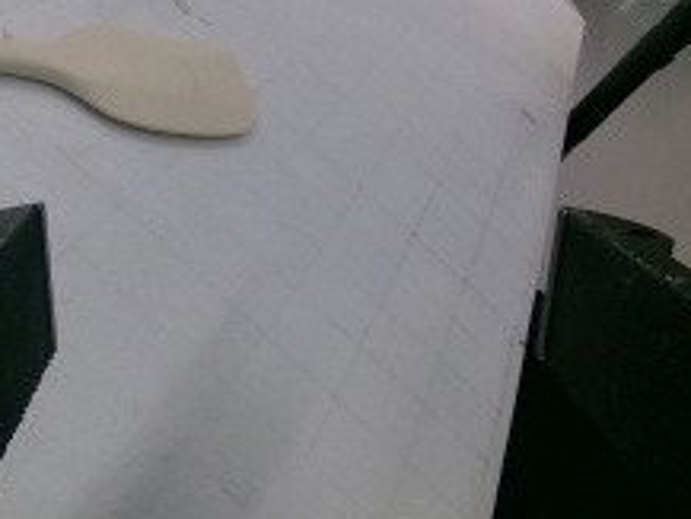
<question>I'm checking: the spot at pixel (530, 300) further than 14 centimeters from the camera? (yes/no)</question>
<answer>yes</answer>
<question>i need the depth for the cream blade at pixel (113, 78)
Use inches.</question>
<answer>~7.4 inches</answer>
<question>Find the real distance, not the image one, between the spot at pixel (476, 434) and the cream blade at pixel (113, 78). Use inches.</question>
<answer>~5.6 inches</answer>
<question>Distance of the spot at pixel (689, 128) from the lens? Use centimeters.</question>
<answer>~316.7 centimeters</answer>
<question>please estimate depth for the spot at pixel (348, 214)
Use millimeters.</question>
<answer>~223 millimeters</answer>
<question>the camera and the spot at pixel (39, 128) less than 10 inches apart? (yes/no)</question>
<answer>yes</answer>
